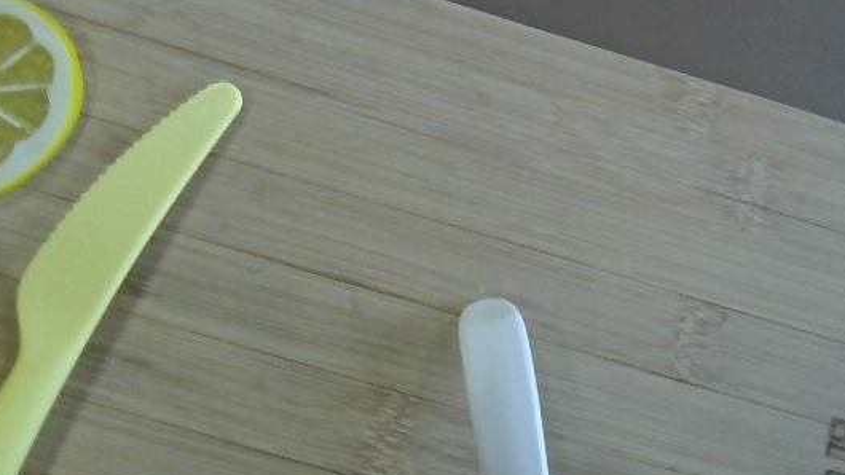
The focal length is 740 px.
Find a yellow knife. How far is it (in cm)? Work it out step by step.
Position in the image: (75, 271)
Edge pixels: (33, 257), (109, 301)
Size in the image = sqrt((109 - 33)**2 + (301 - 257)**2) = 88 px
Actual size ~ 2.3 cm
Distance = focal length * actual size / size in the image = 740 * 2.3 / 88 = 19.3 cm
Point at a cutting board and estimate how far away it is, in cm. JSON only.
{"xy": [719, 259], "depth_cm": 21.1}
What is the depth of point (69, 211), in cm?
18.9
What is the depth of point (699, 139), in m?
0.22
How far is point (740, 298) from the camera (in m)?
0.21
